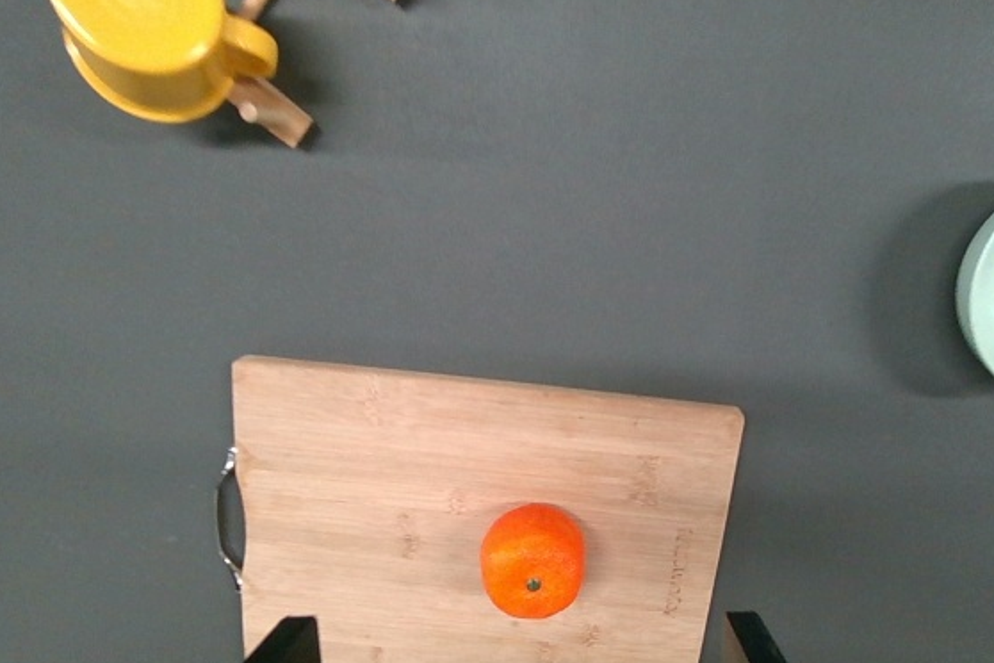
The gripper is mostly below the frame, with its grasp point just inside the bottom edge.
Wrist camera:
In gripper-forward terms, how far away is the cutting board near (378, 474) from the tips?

Approx. 29.6 centimetres.

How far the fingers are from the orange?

Approx. 25.5 centimetres.

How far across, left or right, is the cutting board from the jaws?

Left: 11.7 centimetres.

